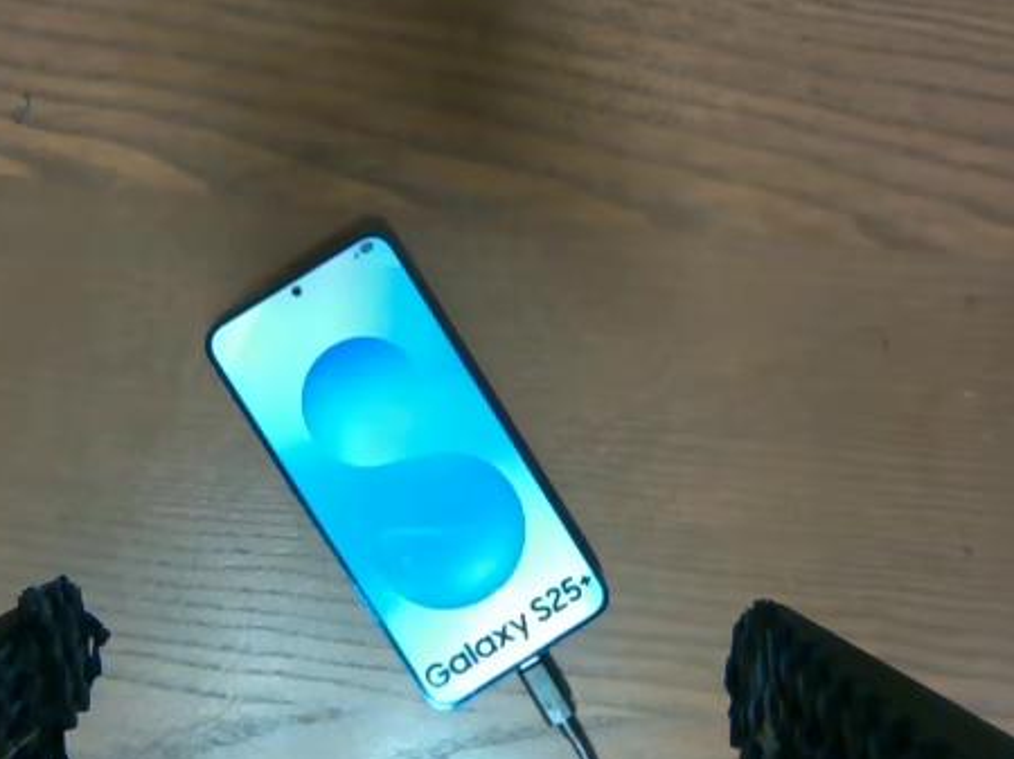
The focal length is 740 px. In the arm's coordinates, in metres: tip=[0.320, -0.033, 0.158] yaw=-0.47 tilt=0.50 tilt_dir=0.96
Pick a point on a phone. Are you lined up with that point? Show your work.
Phone: pixel (406, 492)
Spot straight below the gripper: (371, 502)
Error right in the picture ≈ 0.012 m
Error up in the picture ≈ 0.004 m
Picture right, in the arm's axes = (cos(yaw), sin(yaw)) = (cos(-0.47), sin(-0.47)) = (0.892, -0.453)
Picture up, in the arm's axes = (-sin(yaw), cos(yaw)) = (0.453, 0.892)
Move = error right × picture right + error up × picture up = 0.012 × (0.892, -0.453) + 0.004 × (0.453, 0.892) = (0.013, -0.002) m
Goal = tip + move = (0.320, -0.033) + (0.013, -0.002) = (0.333, -0.035) m
Length of the move = √(0.013² + (-0.002)²) = 0.013 m
Lined up (within 0.02 m)? 0.013 < 0.02, so yes
